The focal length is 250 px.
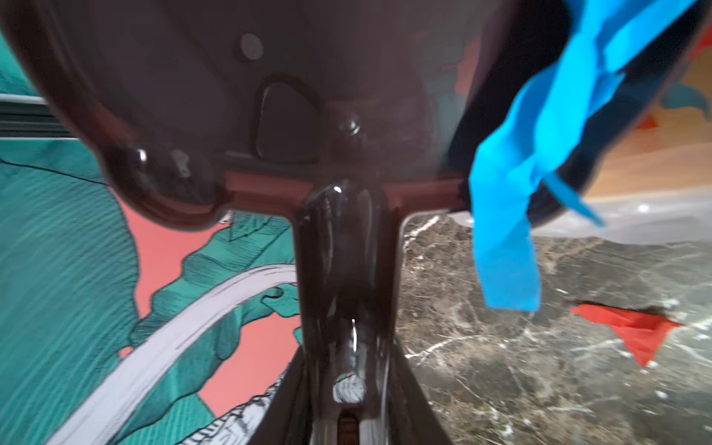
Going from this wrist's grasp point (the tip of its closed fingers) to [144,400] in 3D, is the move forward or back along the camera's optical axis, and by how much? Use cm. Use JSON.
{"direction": "forward", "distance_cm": 20.0}

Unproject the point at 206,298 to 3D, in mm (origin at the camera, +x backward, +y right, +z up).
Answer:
(-376, -215, -117)

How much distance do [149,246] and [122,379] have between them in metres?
0.156

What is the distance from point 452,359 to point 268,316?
0.321 metres

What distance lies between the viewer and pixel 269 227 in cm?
49.2

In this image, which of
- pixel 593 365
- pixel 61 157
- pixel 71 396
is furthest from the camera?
pixel 61 157

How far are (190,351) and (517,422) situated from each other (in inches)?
18.97

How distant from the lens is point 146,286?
34.0cm

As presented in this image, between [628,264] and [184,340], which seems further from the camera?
[184,340]

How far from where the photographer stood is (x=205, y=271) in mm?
390

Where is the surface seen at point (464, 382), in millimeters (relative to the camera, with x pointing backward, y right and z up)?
(-419, 194, -262)

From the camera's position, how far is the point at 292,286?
470 millimetres

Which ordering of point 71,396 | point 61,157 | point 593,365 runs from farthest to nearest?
point 61,157 > point 593,365 > point 71,396

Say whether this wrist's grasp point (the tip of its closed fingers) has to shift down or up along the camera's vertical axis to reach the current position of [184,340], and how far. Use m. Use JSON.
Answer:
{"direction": "down", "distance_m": 0.109}

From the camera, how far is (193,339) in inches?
13.62

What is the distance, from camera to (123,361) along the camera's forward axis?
297 mm

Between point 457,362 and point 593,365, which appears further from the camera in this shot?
point 457,362

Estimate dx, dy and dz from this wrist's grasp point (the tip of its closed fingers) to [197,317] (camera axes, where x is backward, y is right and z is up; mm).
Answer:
(-266, -217, -86)

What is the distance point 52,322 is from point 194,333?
141mm

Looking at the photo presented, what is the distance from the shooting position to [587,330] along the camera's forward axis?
0.298 metres

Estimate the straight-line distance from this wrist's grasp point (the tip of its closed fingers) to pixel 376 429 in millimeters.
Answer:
36

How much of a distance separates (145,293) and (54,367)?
9.7 cm

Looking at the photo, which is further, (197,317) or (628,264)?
(197,317)

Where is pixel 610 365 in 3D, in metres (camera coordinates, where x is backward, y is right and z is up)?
(-0.290, 0.304, -0.163)

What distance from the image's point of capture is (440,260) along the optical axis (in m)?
0.409

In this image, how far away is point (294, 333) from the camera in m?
0.436

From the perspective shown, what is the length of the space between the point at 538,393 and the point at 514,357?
0.161 ft
